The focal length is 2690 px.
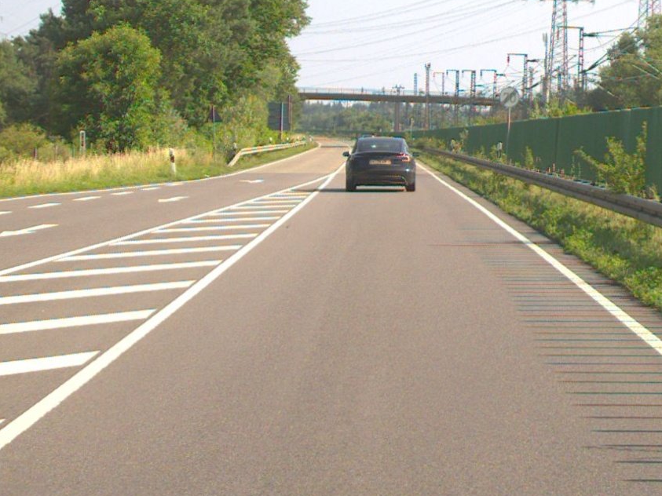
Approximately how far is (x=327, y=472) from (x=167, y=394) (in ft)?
11.9

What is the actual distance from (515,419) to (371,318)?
24.5 feet

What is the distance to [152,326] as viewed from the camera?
20.4 m

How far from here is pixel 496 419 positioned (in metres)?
14.3

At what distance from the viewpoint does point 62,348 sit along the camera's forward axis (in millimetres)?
18757

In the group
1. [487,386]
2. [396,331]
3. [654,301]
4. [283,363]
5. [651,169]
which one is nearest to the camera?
[487,386]

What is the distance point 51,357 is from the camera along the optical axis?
703 inches

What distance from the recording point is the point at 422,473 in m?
11.8

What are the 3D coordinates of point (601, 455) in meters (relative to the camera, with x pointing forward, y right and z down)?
(12.81, 1.28, 0.98)

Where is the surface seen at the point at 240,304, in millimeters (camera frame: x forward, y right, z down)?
(23597, -787, 486)

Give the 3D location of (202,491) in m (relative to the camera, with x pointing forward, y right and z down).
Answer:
(11.42, -0.54, 1.02)

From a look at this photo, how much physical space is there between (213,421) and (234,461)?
164 cm

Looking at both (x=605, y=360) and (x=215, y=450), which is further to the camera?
(x=605, y=360)

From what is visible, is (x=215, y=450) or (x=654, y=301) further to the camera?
(x=654, y=301)

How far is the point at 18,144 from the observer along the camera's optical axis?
76191mm

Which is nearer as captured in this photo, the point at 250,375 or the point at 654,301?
the point at 250,375

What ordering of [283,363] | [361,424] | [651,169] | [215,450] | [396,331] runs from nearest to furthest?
[215,450]
[361,424]
[283,363]
[396,331]
[651,169]

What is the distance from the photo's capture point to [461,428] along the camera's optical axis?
13.9 metres

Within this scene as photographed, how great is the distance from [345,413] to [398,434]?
2.96ft

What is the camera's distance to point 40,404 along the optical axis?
49.3ft

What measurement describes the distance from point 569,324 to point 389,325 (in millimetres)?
1426

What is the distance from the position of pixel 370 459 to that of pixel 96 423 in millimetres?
2127

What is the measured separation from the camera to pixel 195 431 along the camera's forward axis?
13.7 metres
